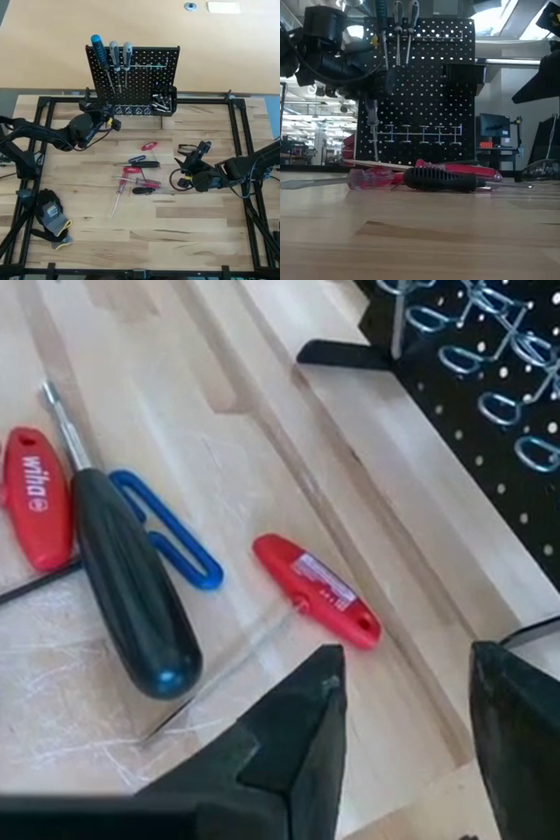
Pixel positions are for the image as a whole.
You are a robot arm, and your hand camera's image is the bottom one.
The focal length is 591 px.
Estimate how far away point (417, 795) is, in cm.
25.3
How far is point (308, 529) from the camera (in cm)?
32.9
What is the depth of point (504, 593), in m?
0.365
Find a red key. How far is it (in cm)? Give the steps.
Location: (315, 590)
Edge pixels: (258, 537), (376, 646)
Size in pixels = √((376 - 258)² + (646 - 537)²) = 161 px
True size ≈ 7.9 cm
Distance from the camera = focal length · true size / size in pixels = 591 · 7.9 / 161 = 29.0 cm
